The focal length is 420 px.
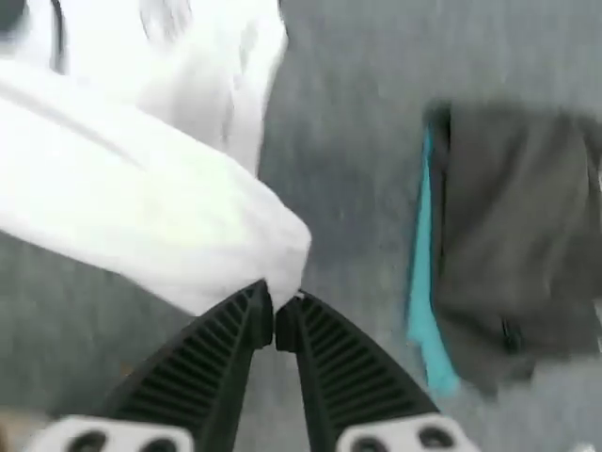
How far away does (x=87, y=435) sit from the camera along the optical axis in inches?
2.82

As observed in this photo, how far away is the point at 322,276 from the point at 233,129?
0.110 meters

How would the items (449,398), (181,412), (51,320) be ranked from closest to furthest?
(181,412), (51,320), (449,398)

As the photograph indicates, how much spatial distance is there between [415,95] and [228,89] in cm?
13.8

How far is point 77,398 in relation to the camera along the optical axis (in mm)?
225

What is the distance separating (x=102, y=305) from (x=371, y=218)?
17.5cm

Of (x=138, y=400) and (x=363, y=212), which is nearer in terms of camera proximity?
(x=138, y=400)

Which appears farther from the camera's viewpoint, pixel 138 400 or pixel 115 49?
pixel 115 49

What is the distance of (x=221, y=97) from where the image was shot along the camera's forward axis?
255 millimetres

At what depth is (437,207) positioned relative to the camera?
294 millimetres

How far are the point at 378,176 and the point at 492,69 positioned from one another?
137 millimetres

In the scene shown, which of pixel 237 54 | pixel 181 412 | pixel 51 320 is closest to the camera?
pixel 181 412

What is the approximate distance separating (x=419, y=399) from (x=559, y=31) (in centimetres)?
39.8

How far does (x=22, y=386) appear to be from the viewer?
21.6 centimetres

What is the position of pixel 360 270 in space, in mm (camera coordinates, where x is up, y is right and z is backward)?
(-31, 35, -293)

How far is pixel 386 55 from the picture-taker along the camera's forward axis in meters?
0.300

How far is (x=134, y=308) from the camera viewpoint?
0.237 m

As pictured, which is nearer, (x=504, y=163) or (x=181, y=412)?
(x=181, y=412)

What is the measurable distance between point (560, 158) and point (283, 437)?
0.864 feet

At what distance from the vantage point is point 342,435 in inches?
3.00

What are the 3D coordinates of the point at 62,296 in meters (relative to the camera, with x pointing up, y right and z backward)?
(-0.037, -0.130, -0.224)

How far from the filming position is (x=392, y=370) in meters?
0.093

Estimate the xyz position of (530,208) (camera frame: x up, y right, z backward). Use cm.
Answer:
(1.2, 14.7, -28.4)
